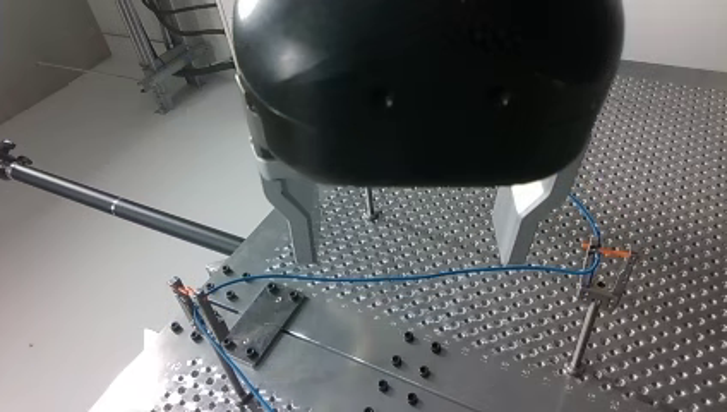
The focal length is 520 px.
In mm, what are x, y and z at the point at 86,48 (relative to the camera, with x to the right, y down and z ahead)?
(-1408, -862, 2603)

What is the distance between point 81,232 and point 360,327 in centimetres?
157.6

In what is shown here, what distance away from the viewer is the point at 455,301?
1.879 ft

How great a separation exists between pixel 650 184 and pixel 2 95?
264.1cm

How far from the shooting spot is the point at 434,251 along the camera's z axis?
629mm

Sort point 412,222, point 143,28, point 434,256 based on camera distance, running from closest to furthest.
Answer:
point 434,256 → point 412,222 → point 143,28

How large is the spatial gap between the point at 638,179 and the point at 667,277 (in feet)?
0.554

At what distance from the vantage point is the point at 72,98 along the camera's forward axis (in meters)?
2.456

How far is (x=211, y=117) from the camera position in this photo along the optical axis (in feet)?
7.264

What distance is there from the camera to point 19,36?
2.314 meters

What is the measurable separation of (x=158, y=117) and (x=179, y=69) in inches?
8.85

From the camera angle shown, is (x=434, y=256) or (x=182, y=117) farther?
(x=182, y=117)

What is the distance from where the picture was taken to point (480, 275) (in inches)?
23.49

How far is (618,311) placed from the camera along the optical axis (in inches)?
21.45

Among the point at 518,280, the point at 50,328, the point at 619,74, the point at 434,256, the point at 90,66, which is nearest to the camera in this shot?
the point at 518,280

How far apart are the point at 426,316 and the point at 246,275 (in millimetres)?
223

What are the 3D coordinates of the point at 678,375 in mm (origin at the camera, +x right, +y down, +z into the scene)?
(288, 143, 487)

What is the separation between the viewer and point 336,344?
0.546 metres

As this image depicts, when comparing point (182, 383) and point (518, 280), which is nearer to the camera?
point (182, 383)

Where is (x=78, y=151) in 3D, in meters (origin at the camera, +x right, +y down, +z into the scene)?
(-1.186, -0.286, 2.129)

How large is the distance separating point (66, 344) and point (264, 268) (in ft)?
3.741

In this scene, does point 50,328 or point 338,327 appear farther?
point 50,328

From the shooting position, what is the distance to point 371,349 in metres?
0.538
